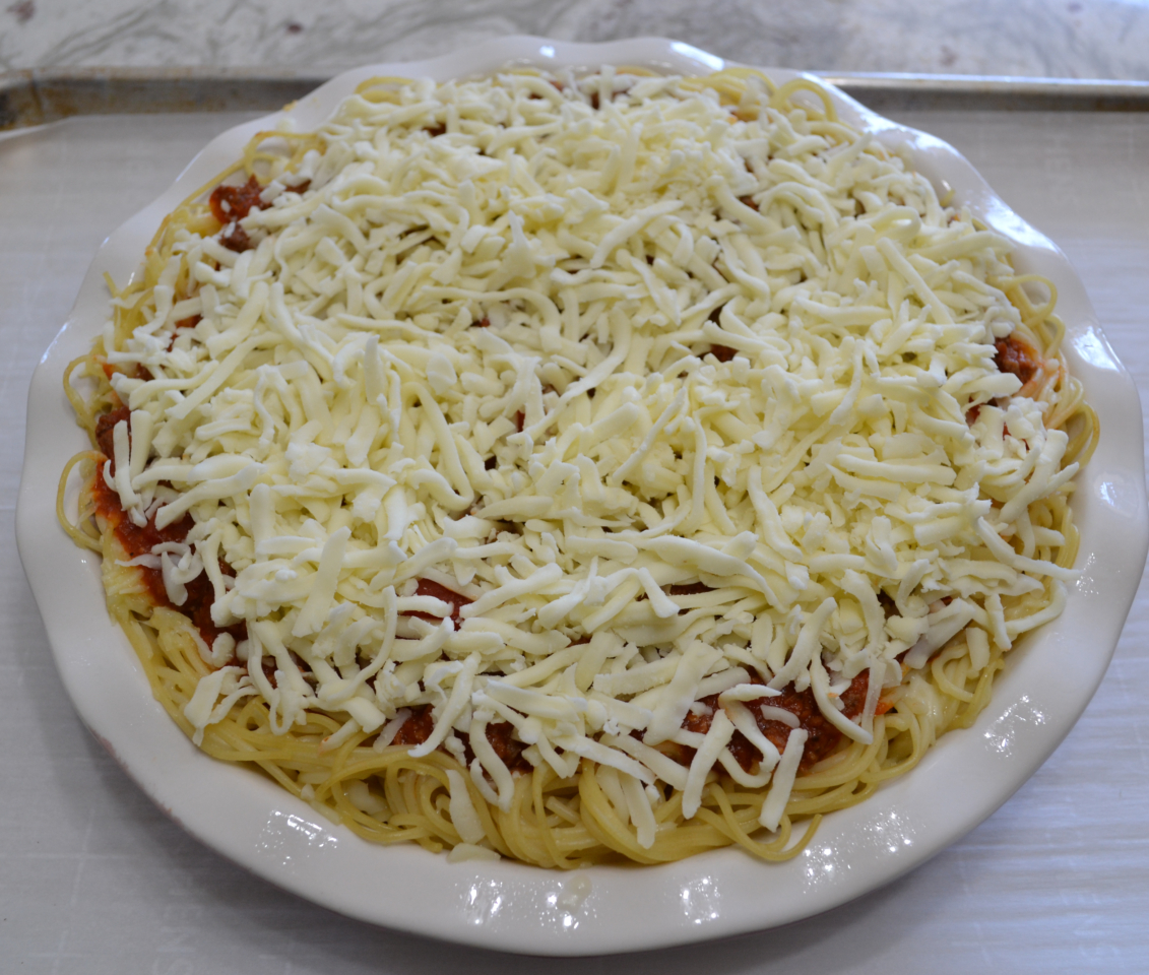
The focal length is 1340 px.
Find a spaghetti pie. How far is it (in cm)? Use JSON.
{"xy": [575, 462], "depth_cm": 31.4}
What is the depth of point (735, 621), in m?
0.30
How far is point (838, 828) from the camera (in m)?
0.30
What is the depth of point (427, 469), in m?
0.31
